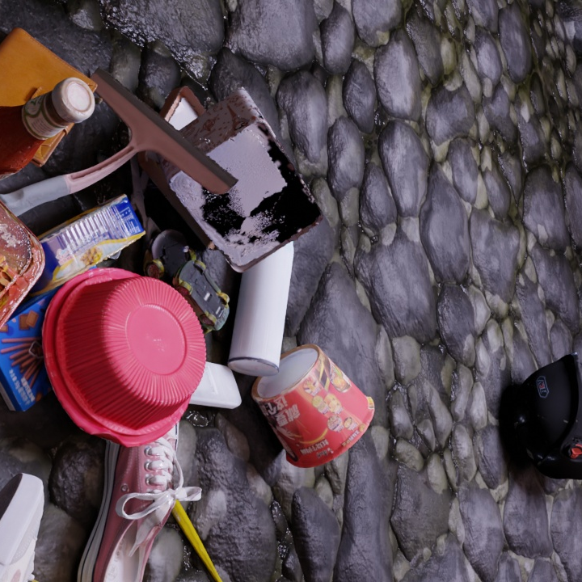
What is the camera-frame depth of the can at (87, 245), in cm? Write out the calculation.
Opposite edges: (30, 294), (144, 230)
True span across the line of sight ≈ 13.6 cm
Apparent span = sqrt((144 - 30)^2 + (294 - 230)^2) = 131 px
Focal length ≈ 740 px
Distance from the camera = focal length * true span / apparent span = 740 * 13.6 / 131 = 76.8 cm
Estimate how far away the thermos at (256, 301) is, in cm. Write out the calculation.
Opposite edges: (284, 245), (264, 376)
True span across the line of sight ≈ 17.6 cm
Apparent span = sqrt((284 - 264)^2 + (376 - 245)^2) = 133 px
Distance from the camera = focal length * true span / apparent span = 740 * 17.6 / 133 = 97.9 cm
